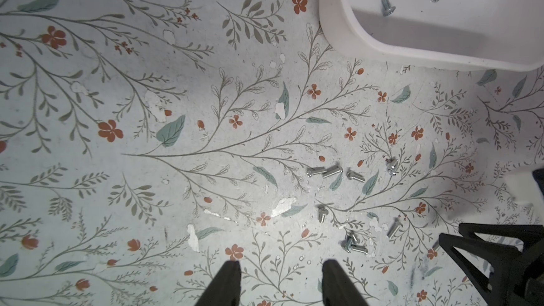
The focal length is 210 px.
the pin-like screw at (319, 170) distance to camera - 23.0 centimeters
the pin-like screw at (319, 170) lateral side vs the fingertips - Right
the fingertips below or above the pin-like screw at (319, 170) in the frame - Below
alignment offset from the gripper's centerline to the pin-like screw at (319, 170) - Right: 3.7 centimeters, then down: 3.2 centimeters
